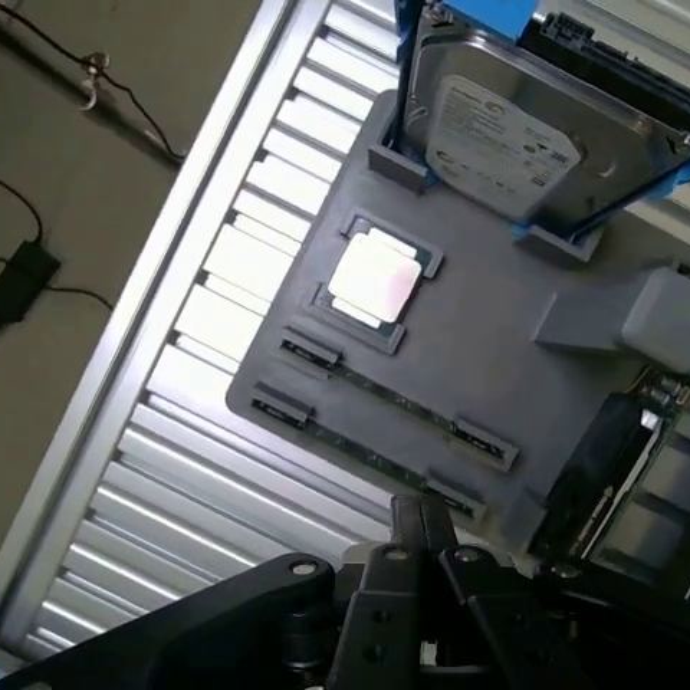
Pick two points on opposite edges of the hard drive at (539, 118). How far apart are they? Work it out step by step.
Physical size ≈ 9.7 cm
Endpoints: (416, 52), (655, 180)
Apparent size = √((655 − 416)² + (180 − 52)²) = 271 px
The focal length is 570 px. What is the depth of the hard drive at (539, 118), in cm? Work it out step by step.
Depth = focal length × physical size ÷ apparent size = 570 × 9.7 ÷ 271 = 20.4 cm
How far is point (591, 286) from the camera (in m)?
0.324
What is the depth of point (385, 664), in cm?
7.2
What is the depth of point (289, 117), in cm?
33.1
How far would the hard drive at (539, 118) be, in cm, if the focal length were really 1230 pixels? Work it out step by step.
Depth = focal length × physical size ÷ apparent size = 1230 × 9.7 ÷ 271 = 44.0 cm
